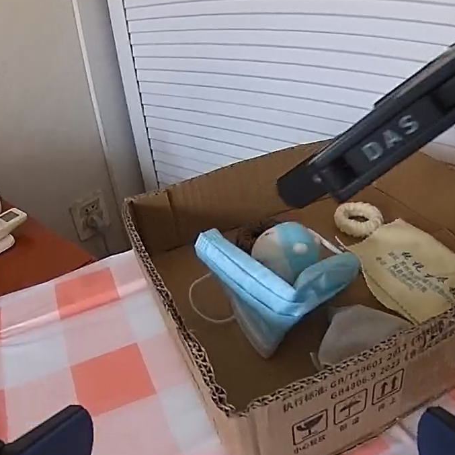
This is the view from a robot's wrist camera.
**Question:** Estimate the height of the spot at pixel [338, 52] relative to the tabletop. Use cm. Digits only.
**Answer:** 10.4

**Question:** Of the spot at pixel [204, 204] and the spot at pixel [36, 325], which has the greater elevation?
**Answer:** spot at pixel [204, 204]

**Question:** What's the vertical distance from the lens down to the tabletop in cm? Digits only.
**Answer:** 25.8

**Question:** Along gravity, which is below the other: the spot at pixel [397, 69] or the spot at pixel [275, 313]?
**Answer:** spot at pixel [275, 313]

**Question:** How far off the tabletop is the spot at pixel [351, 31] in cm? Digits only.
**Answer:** 13.5

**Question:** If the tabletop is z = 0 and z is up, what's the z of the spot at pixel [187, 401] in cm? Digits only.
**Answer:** 0.0

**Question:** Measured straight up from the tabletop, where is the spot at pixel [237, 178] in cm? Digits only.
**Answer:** 5.7

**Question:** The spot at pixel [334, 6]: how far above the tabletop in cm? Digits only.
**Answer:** 16.8

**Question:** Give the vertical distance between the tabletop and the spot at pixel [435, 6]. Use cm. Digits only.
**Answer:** 18.0

